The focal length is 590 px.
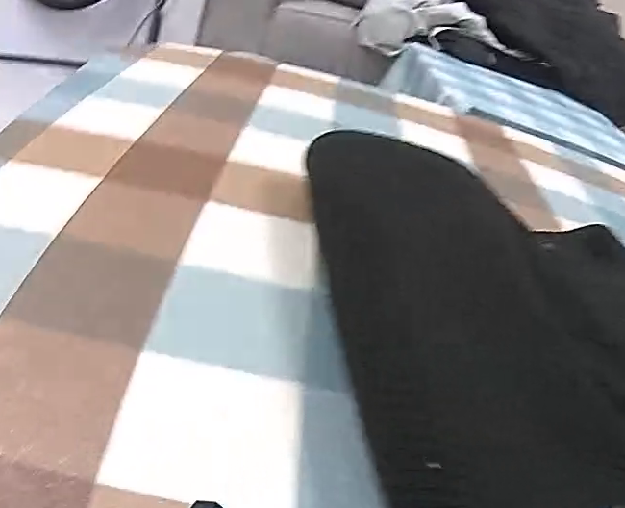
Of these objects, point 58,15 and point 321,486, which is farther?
point 58,15

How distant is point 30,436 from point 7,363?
0.040 m

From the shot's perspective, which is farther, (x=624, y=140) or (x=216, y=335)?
(x=624, y=140)

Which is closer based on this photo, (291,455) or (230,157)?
(291,455)

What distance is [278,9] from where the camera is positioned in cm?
182.0

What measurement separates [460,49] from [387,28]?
236 millimetres

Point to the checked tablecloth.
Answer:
[63,347]

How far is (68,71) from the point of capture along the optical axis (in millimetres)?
2173

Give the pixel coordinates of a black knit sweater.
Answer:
[554,367]

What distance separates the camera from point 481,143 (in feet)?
2.066

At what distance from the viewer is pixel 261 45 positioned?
6.133 feet

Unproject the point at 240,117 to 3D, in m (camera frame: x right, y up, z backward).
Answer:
(-0.063, 0.117, -0.496)

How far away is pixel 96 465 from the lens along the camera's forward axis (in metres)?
0.186

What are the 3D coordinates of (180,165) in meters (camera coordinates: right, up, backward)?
(-0.090, 0.061, -0.394)

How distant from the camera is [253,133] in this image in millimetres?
472

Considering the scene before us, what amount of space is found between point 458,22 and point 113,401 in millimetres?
1823

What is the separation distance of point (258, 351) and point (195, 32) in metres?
1.950

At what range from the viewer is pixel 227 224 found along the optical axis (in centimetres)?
34.3

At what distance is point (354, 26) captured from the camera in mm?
1829
